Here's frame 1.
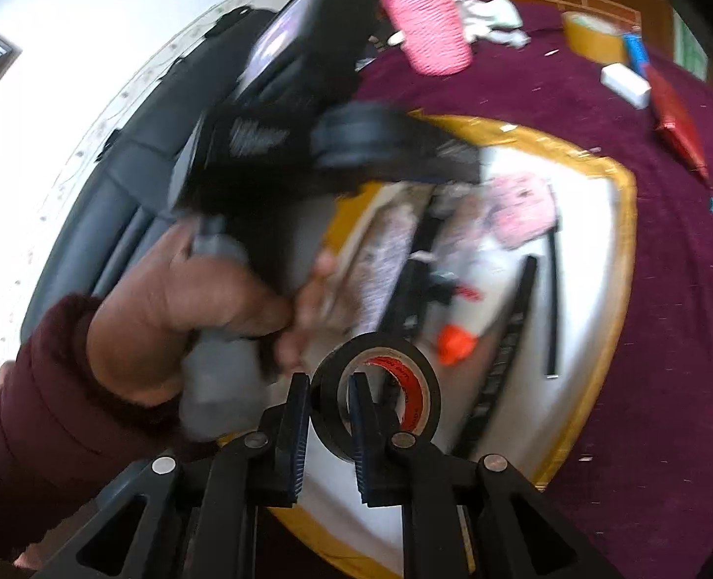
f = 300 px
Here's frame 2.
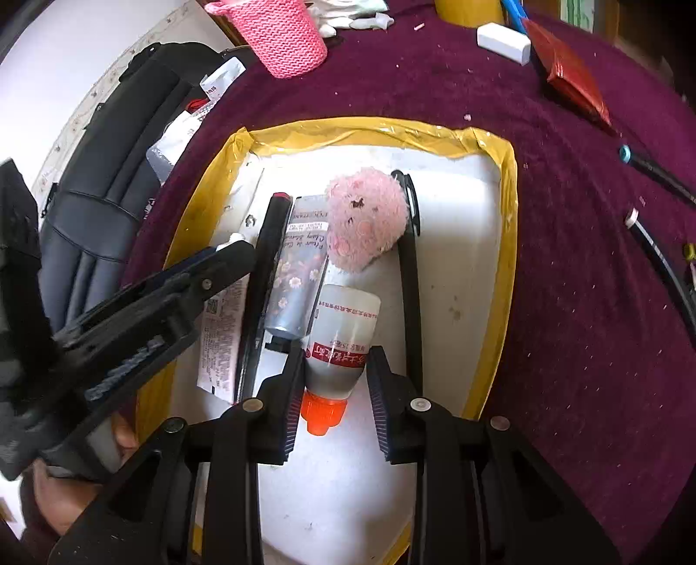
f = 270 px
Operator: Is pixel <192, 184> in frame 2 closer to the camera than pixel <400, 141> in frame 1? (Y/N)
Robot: N
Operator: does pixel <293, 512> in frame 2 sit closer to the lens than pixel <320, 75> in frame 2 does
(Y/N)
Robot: Y
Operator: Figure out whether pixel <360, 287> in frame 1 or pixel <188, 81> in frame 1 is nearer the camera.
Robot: pixel <360, 287> in frame 1
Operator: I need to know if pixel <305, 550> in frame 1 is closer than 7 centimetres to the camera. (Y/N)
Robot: N
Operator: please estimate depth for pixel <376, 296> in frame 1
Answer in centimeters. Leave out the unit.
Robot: 20.4
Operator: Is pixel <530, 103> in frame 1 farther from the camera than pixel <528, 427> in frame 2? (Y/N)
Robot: Y
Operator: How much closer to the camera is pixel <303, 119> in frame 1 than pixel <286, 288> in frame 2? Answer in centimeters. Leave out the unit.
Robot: 6.8
